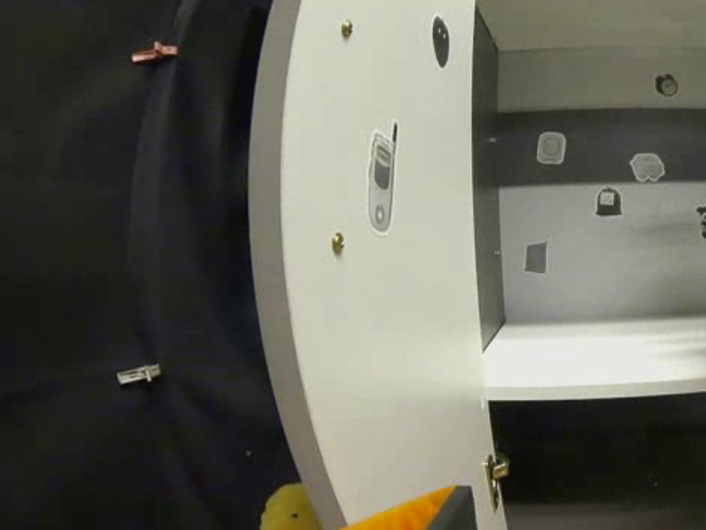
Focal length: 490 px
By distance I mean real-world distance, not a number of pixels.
est. distance the point at (624, 459) to the point at (658, 362): 0.221 metres
est. distance the point at (650, 247) to the point at (299, 468): 0.572 metres
est. distance the point at (579, 103) to the point at (670, 15): 0.190 metres
camera range to the point at (650, 247): 0.544 metres
